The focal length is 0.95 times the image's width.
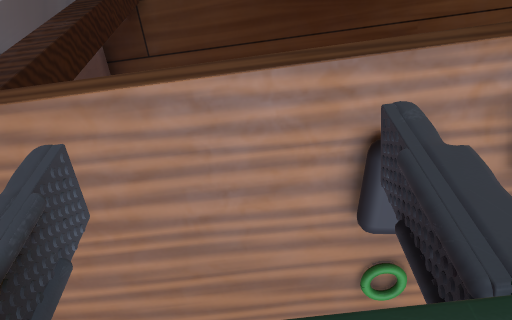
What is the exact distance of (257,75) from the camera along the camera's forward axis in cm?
37.5

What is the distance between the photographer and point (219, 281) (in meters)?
0.480

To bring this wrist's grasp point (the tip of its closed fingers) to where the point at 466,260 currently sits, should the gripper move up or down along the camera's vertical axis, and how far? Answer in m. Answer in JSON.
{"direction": "down", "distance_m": 0.017}

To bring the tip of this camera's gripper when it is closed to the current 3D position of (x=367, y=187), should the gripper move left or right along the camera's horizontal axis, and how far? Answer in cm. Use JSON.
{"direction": "right", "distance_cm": 10.0}

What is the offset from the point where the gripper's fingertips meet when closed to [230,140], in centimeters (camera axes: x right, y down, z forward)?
(-1.2, -1.7, 24.9)

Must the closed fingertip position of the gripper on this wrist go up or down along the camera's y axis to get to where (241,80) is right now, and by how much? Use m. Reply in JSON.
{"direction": "up", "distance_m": 0.062}

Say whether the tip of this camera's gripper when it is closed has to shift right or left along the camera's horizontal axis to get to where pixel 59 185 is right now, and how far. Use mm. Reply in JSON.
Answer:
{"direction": "left", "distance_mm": 47}

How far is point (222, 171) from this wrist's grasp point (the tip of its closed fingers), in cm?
26.5

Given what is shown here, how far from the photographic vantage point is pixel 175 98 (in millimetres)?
383

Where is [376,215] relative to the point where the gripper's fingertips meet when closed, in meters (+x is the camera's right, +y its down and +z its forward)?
(0.109, 0.045, 0.254)

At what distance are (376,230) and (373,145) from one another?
0.249ft

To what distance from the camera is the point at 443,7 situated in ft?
3.651

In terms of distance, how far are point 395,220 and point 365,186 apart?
0.130 feet

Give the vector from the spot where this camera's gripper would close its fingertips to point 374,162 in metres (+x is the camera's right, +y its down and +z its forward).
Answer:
(0.103, 0.001, 0.235)

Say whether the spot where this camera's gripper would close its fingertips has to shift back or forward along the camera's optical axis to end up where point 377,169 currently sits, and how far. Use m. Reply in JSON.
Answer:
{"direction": "forward", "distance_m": 0.235}

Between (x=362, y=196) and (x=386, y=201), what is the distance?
21mm

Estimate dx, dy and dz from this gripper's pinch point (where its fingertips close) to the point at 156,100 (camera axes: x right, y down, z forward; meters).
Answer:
(-0.069, -0.048, 0.230)

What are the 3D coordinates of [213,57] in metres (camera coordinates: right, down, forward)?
(-0.101, -0.242, 1.159)

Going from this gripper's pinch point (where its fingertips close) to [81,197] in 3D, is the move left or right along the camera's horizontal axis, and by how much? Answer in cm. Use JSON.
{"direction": "left", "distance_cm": 4.7}

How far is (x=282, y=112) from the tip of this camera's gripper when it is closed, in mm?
243
